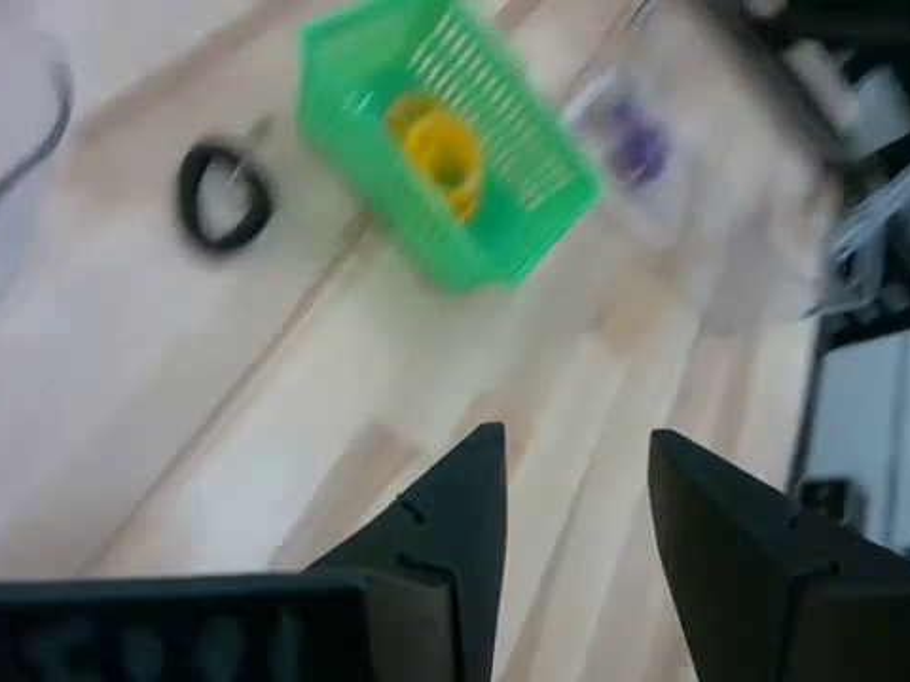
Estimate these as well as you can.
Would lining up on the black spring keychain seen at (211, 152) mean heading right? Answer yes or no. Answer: No.
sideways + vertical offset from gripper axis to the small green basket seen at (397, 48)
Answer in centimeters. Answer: 9cm left, 10cm up.
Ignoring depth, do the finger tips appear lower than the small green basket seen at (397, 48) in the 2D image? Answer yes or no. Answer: Yes.
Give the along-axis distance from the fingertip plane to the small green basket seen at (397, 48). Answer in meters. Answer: 0.31m.
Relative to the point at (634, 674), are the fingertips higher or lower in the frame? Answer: Higher.
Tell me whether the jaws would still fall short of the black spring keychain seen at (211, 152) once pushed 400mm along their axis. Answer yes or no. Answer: No.
